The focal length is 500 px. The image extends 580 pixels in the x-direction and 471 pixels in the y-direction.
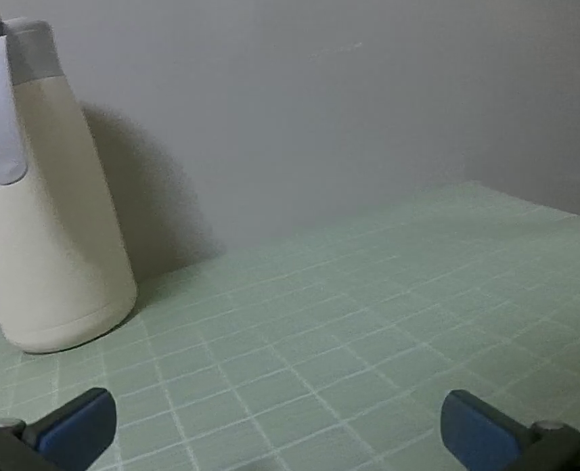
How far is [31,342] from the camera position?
0.361 m

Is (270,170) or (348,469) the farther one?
(270,170)

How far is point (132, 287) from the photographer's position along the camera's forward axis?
1.370 feet

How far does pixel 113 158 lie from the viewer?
1.580 feet

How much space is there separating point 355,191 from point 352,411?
37.1cm

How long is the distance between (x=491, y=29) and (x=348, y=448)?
611mm

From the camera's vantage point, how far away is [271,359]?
1.008 feet

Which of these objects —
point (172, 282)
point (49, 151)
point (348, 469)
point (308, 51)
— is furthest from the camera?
point (308, 51)

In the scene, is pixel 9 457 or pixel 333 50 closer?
pixel 9 457

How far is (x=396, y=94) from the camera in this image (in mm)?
581

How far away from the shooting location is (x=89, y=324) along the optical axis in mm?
372

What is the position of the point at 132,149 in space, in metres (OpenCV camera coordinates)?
(-0.157, -0.088, 0.486)

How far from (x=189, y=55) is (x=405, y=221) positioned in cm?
28.3

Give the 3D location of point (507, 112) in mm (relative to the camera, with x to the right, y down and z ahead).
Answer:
(305, -177, 651)

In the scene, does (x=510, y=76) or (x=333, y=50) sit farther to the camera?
(x=510, y=76)

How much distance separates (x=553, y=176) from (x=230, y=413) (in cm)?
65.8

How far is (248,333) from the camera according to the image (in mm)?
349

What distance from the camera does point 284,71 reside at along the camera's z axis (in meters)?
0.529

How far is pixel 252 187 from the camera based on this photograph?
53.9 centimetres

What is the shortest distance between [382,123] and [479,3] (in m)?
0.240

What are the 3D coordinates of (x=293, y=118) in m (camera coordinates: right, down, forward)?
(0.004, -0.128, 0.542)

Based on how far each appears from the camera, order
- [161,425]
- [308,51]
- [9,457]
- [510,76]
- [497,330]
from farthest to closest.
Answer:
[510,76] > [308,51] > [497,330] > [161,425] > [9,457]

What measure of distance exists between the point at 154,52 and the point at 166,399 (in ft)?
1.149
